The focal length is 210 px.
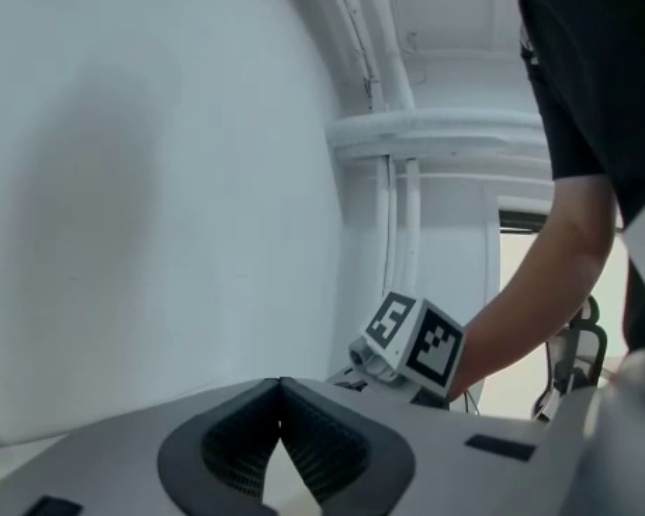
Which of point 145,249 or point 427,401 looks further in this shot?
point 145,249

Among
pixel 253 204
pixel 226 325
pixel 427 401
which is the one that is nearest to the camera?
pixel 427 401

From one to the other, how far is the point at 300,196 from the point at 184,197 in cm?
58.5

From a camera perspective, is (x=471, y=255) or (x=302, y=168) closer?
(x=302, y=168)

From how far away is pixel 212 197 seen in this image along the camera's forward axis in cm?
48.1

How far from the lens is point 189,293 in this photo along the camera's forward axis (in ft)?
1.361

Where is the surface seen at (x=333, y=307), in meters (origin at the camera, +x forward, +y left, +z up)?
(1.493, -0.085, -0.348)

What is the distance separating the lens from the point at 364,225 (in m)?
1.612

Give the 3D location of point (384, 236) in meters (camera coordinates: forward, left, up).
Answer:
(1.352, -0.390, 0.135)

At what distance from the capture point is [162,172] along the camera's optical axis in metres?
0.342

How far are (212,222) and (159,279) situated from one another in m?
0.197

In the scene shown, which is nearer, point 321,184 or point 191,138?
point 191,138

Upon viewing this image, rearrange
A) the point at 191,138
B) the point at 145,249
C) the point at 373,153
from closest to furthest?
the point at 145,249 < the point at 191,138 < the point at 373,153

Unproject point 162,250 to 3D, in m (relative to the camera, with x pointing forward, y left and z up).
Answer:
(0.351, 0.318, 0.022)

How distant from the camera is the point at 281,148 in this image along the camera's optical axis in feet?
2.551

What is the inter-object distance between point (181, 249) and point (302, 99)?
955 mm

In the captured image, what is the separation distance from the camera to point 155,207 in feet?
1.095

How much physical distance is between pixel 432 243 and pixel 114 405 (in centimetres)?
170.8

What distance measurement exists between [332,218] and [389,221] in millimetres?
367

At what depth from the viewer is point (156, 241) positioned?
340 mm

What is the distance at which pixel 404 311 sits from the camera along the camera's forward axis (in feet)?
0.627

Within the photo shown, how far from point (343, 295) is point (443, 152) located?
1.176 m

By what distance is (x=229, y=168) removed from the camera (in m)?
0.529
